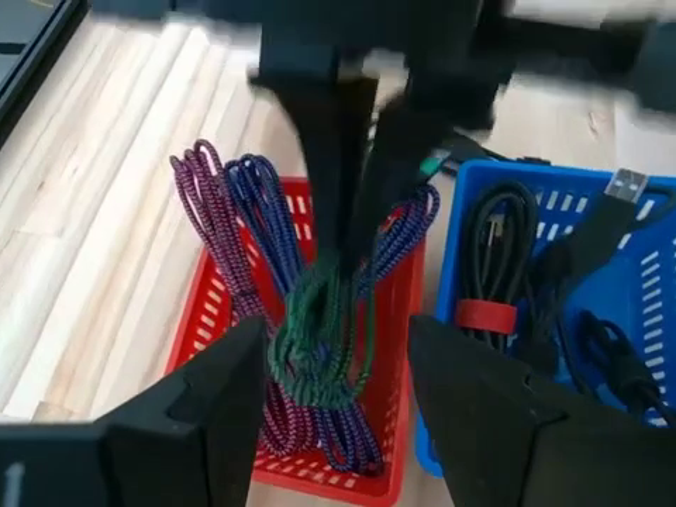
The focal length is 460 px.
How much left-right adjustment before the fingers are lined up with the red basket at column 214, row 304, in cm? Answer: 5.6cm left
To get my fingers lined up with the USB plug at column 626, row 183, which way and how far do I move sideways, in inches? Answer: 4.8in right
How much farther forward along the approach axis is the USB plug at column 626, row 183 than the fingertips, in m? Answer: 0.087m
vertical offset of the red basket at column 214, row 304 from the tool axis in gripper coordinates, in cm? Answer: 5.3cm down
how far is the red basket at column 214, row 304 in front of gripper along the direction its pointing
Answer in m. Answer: 0.127m
